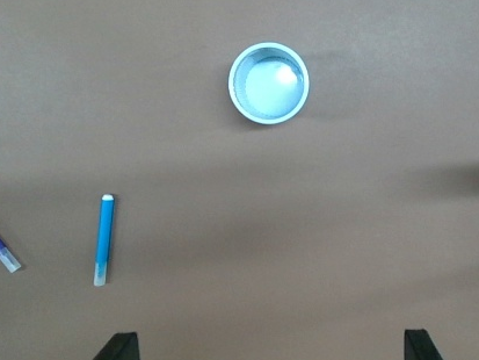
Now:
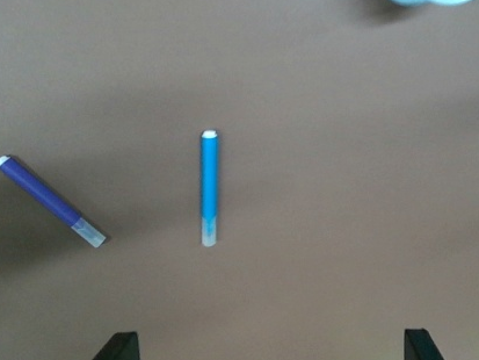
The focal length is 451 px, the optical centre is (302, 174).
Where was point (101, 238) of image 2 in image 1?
[17, 266]
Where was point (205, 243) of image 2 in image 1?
[96, 283]
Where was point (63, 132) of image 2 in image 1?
[3, 181]
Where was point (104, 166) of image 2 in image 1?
[28, 211]
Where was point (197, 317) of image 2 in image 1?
[84, 347]
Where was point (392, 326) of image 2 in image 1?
out of view
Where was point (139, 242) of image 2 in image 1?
[46, 274]
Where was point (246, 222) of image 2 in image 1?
[131, 272]
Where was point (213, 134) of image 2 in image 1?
[111, 197]
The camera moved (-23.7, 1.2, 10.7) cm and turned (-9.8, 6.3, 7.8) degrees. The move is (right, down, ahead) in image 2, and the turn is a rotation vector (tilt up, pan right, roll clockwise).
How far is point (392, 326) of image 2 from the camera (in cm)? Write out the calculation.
In image 1: out of view, so can't triangulate
Estimated depth ≈ 60.1 cm
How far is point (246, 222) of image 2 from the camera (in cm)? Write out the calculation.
In image 1: (131, 272)
Lens distortion: small
Without the rotation = (131, 272) rotated by (9.8, -6.3, -7.8) degrees = (87, 222)
Parallax in x = 87 - 246 = -159 px
Pixels from centre = 87 - 302 = -215 px
Depth = (focal length × move right - pixels from centre × move ahead) / parallax = (451 × (-23.7) - (-215) × 10.7) / (-159) = (-10688.7 - (-2300.5)) / (-159) = -8388.2 / (-159) = 52.8 cm
